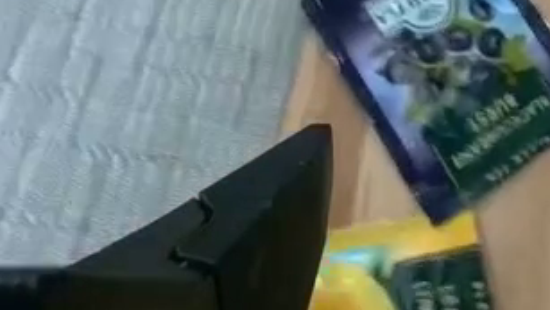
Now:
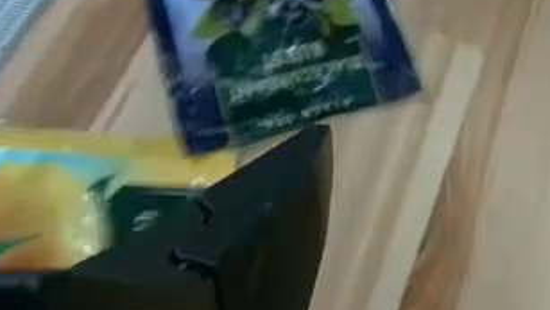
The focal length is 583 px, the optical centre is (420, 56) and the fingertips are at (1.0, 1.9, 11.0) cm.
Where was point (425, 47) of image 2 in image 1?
out of view
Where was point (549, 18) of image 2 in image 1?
out of view
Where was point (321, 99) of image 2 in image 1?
[526, 142]
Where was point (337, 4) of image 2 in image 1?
[513, 53]
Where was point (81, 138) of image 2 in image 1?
[350, 232]
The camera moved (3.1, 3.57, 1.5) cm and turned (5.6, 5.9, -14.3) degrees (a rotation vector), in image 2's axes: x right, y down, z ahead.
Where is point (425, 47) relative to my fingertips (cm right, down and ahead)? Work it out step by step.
Match in image 1: out of view, so can't triangulate
Estimated depth ≈ 17.5 cm
Right of the camera = (x − centre x) × depth ÷ focal length = (425 − 420) × 17.5 ÷ 583 = 0.2 cm
Down from the camera = (y − centre y) × depth ÷ focal length = (47 − 56) × 17.5 ÷ 583 = -0.3 cm
Offset = (right, down, depth) − fingertips = (0.2, -0.3, 17.5) − (1.0, 1.9, 11.0) = (-0.8, -2.2, 6.5) cm
Between the fingers? no
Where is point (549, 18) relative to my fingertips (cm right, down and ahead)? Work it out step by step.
Match in image 1: out of view, so can't triangulate
Estimated depth ≈ 19.3 cm
Right of the camera = (x − centre x) × depth ÷ focal length = (549 − 420) × 19.3 ÷ 583 = 4.3 cm
Down from the camera = (y − centre y) × depth ÷ focal length = (18 − 56) × 19.3 ÷ 583 = -1.3 cm
Offset = (right, down, depth) − fingertips = (4.3, -1.3, 19.3) − (1.0, 1.9, 11.0) = (3.3, -3.2, 8.3) cm
Between the fingers? no
